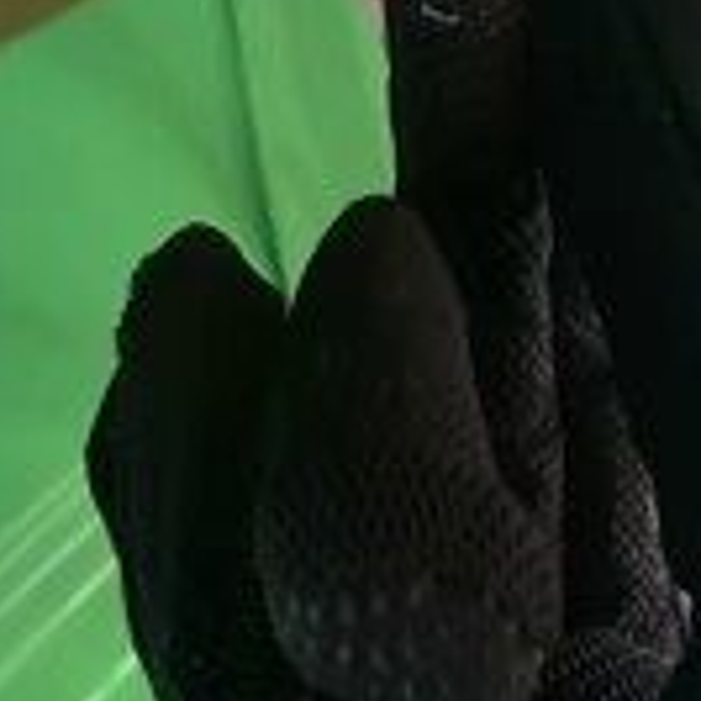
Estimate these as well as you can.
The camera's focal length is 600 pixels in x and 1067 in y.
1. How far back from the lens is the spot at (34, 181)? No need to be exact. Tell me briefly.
Approximately 105 cm.
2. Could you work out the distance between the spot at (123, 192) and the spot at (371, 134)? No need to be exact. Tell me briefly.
Straight line: 50 cm.
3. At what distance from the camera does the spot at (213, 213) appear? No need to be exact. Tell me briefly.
116 cm.
